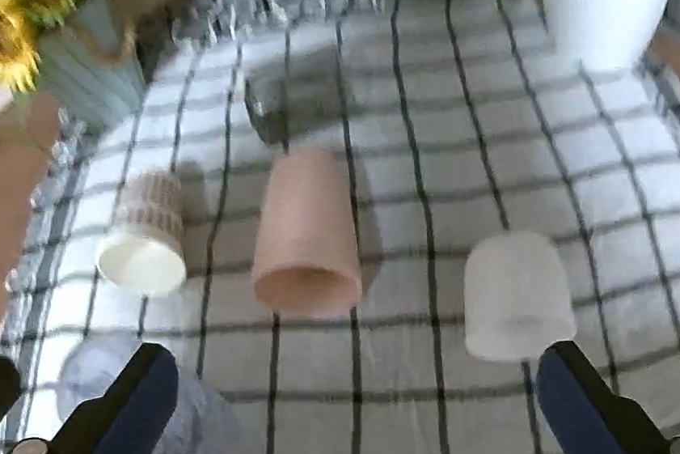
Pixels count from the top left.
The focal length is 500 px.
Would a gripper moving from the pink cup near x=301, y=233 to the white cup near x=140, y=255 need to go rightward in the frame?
no

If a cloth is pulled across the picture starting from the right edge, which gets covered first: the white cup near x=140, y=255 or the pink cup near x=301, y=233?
the pink cup

